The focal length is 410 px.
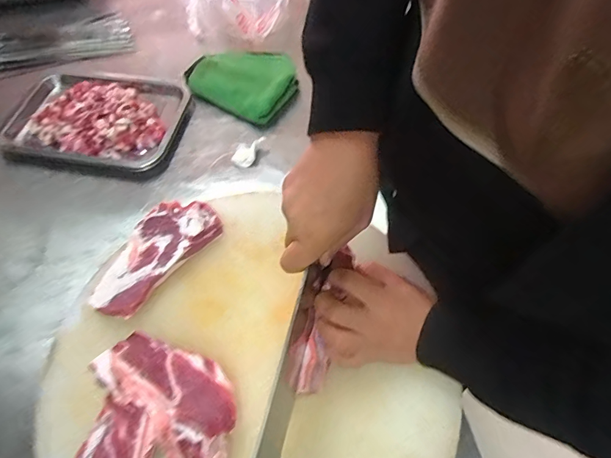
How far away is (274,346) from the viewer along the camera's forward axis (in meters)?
0.468

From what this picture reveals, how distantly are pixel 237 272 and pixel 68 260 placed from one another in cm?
26.5

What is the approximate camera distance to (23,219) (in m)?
0.625

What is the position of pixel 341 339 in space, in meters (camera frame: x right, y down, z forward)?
(0.035, 0.110, 0.409)

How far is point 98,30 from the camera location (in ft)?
2.823

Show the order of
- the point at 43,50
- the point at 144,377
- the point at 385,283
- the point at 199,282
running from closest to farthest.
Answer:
1. the point at 144,377
2. the point at 385,283
3. the point at 199,282
4. the point at 43,50

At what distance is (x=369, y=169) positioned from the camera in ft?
1.136

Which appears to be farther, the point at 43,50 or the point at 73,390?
the point at 43,50

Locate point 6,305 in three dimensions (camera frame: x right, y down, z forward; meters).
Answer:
(-0.410, 0.105, 0.553)

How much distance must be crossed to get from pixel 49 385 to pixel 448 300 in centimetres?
44.8

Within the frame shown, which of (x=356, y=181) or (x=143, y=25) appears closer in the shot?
(x=356, y=181)

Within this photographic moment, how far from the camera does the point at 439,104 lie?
27.3 centimetres

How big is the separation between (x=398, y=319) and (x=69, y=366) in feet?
1.224

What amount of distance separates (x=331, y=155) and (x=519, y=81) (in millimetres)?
150

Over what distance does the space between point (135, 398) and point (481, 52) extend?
0.410 meters

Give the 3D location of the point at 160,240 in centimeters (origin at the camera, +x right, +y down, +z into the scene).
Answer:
(-18.5, 1.5, 51.8)

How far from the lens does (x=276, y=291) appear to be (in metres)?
0.505

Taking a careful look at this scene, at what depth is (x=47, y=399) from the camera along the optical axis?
452 mm

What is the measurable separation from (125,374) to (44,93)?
2.004ft

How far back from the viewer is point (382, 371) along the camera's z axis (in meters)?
0.443

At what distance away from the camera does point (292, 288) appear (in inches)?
19.87

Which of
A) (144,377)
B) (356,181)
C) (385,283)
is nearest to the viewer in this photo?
(356,181)
